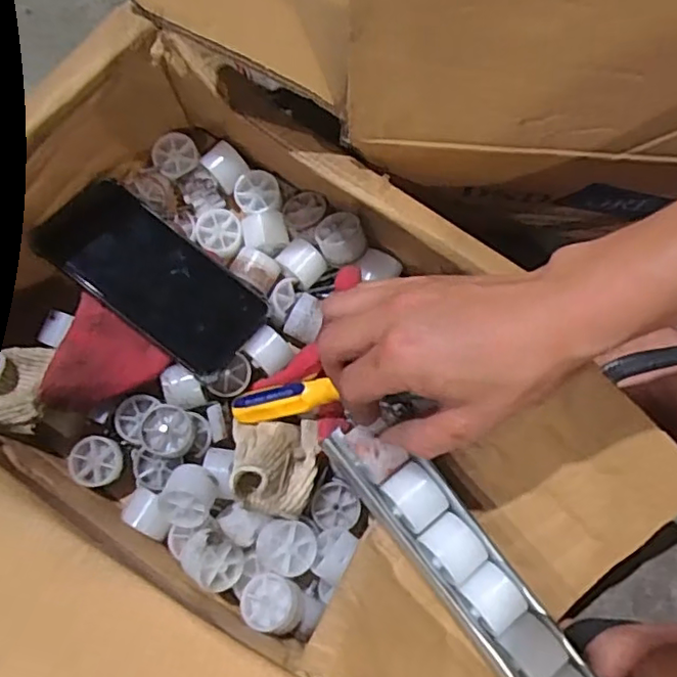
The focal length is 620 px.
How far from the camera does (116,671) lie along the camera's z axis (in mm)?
328

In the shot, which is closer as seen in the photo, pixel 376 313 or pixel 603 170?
pixel 376 313

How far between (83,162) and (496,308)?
1.066 feet

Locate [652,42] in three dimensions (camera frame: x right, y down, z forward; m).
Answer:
(0.162, -0.153, 0.321)

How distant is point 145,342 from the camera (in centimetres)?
44.4

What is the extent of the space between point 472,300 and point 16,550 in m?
0.27

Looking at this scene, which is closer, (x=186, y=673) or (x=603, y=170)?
(x=186, y=673)

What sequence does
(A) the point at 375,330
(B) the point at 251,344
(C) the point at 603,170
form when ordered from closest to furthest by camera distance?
(A) the point at 375,330
(C) the point at 603,170
(B) the point at 251,344

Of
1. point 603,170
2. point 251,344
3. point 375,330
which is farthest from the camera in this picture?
point 251,344

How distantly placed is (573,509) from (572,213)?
0.671ft

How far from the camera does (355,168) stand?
0.40 metres

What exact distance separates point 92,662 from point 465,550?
0.21 meters

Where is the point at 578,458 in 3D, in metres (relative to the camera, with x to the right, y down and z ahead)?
(0.149, 0.074, 0.386)

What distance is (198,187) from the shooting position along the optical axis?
485 millimetres

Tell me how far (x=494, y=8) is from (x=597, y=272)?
0.486ft

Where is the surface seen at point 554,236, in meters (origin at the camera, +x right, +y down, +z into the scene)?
(0.170, -0.080, 0.489)

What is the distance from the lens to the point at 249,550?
42.3 cm

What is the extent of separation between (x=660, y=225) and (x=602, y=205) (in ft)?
0.50

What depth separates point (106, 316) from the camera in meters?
0.44

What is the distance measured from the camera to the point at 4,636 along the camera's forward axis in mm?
331

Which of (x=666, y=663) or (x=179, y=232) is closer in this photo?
(x=666, y=663)

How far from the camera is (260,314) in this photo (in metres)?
0.46

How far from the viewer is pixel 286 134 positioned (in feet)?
1.32
